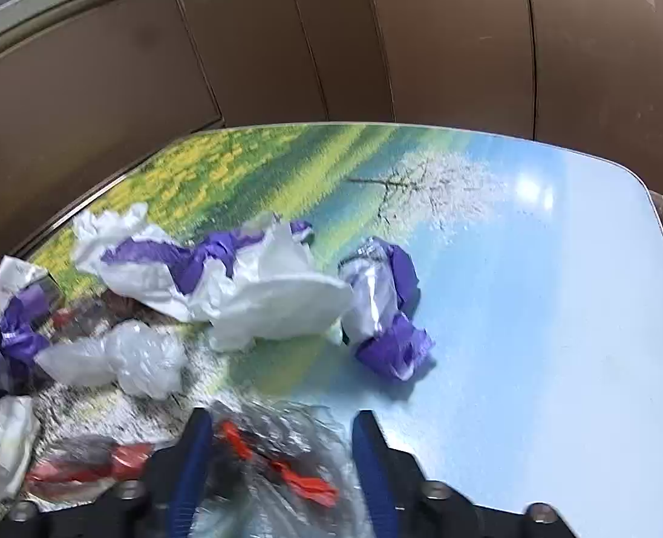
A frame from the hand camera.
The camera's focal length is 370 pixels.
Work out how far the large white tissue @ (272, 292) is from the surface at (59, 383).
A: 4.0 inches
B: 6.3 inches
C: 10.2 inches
B
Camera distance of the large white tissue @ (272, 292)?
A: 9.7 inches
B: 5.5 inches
B
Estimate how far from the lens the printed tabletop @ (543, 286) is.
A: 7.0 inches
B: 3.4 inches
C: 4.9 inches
A
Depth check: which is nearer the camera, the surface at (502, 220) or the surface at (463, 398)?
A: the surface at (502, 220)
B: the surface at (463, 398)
B
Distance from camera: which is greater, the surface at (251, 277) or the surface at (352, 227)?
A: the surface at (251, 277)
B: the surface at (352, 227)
B
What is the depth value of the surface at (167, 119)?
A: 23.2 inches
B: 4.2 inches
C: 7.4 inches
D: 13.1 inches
A
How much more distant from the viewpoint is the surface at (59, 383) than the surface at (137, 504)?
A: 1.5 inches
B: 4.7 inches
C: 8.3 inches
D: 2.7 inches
B
